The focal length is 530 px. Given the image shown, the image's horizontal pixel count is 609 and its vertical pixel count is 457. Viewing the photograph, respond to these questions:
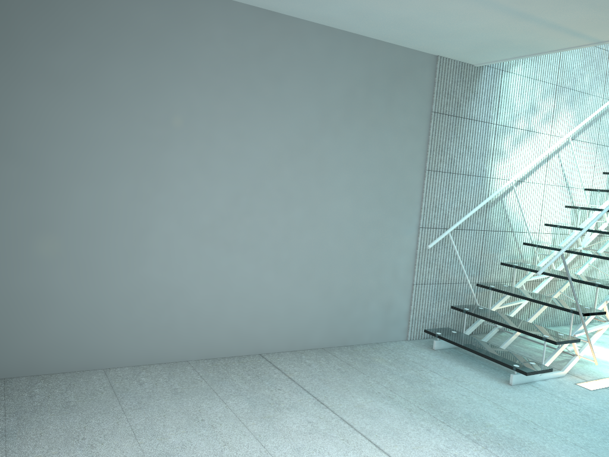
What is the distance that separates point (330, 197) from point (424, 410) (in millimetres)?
1353

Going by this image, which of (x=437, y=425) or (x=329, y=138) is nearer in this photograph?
(x=437, y=425)

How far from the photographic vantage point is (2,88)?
2379 millimetres

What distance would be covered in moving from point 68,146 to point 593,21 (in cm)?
269

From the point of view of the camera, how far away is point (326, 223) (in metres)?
3.31

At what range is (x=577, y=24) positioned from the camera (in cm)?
274

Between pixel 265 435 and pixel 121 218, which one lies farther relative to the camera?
pixel 121 218

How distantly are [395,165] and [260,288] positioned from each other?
123cm

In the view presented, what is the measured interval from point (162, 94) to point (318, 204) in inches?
44.7

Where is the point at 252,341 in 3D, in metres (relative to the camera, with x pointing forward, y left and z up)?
(3.14, 0.31, -0.78)

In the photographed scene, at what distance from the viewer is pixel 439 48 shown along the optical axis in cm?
345

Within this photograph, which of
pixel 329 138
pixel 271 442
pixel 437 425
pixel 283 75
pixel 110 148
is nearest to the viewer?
pixel 271 442

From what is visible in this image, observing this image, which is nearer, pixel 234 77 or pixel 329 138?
pixel 234 77

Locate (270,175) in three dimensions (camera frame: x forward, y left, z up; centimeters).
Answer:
(309, 20, 20)

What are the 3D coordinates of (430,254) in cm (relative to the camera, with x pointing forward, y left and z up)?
(377, -90, -32)

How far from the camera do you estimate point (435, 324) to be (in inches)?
152

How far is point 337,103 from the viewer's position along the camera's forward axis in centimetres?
327

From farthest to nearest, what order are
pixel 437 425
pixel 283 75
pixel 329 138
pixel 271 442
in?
pixel 329 138, pixel 283 75, pixel 437 425, pixel 271 442

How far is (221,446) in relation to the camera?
6.77 ft

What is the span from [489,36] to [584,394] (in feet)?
6.99

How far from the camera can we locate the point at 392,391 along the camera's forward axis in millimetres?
2777

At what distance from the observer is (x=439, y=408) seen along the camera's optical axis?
2620 millimetres

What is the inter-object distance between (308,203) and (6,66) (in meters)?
1.72
